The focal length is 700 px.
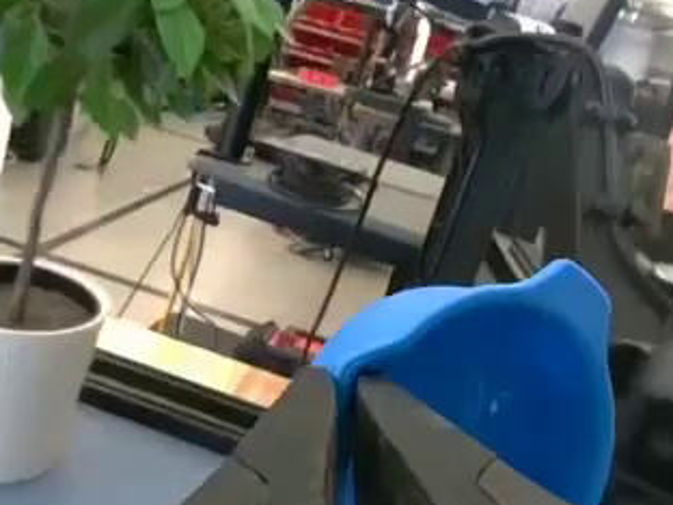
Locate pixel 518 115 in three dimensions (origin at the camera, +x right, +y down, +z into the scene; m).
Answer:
(0.122, -0.092, 0.487)

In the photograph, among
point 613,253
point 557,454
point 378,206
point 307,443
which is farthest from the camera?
point 378,206

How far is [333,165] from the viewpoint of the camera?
1.12 metres

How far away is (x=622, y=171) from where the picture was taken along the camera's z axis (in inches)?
16.19

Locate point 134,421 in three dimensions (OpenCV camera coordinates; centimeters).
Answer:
(-18.6, 15.6, 62.5)

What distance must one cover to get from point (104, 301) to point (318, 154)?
697 millimetres

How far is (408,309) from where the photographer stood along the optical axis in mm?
117

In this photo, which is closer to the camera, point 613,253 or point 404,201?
point 613,253

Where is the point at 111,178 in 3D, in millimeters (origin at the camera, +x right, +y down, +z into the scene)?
(-1464, -480, 4438)

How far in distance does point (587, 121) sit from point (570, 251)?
82mm

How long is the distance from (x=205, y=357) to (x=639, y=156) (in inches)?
19.64

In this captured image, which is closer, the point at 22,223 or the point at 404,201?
the point at 404,201

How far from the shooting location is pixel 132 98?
38.8cm

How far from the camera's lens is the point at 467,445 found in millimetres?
78

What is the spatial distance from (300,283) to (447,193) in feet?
9.79

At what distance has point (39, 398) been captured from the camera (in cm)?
48.0

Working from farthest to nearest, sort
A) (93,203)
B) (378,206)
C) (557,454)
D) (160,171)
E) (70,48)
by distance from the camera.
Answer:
1. (160,171)
2. (93,203)
3. (378,206)
4. (70,48)
5. (557,454)

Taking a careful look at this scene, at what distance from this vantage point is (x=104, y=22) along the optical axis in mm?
343

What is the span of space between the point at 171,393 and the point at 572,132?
438 mm

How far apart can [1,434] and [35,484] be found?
0.06 metres

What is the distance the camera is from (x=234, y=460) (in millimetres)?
72

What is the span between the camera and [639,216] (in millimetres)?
399

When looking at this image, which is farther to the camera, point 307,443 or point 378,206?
point 378,206
